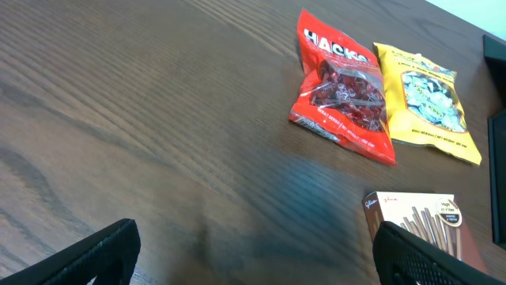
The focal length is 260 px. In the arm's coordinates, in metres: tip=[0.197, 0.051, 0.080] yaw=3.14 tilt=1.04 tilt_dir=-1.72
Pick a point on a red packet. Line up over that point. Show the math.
Red packet: at (340, 107)
Going straight down, the gripper lands at: (219, 264)
Error right in the picture ≈ 0.092 m
Error up in the picture ≈ 0.127 m
Picture right, in the arm's axes = (cos(yaw), sin(yaw)) = (cos(3.14), sin(3.14)) = (-1.000, 0.002)
Picture up, in the arm's axes = (-sin(yaw), cos(yaw)) = (-0.002, -1.000)
Move = error right * picture right + error up * picture up = 0.092 * (-1.000, 0.002) + 0.127 * (-0.002, -1.000) = (-0.092, -0.127) m
New position = tip + move = (0.197, 0.051) + (-0.092, -0.127) = (0.105, -0.076) m
Length of the move = sqrt((-0.092)^2 + (-0.127)^2) = 0.157 m
Lined up already (within 0.02 m)? 0.157 >= 0.02, so no
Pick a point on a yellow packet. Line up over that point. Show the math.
Yellow packet: at (424, 107)
Going straight down, the gripper lands at: (219, 264)
Error right in the picture ≈ 0.199 m
Error up in the picture ≈ 0.154 m
Picture right, in the arm's axes = (cos(yaw), sin(yaw)) = (cos(3.14), sin(3.14)) = (-1.000, 0.002)
Picture up, in the arm's axes = (-sin(yaw), cos(yaw)) = (-0.002, -1.000)
Move = error right * picture right + error up * picture up = 0.199 * (-1.000, 0.002) + 0.154 * (-0.002, -1.000) = (-0.199, -0.154) m
New position = tip + move = (0.197, 0.051) + (-0.199, -0.154) = (-0.002, -0.103) m
Length of the move = sqrt((-0.199)^2 + (-0.154)^2) = 0.252 m
Lined up already (within 0.02 m)? 0.252 >= 0.02, so no
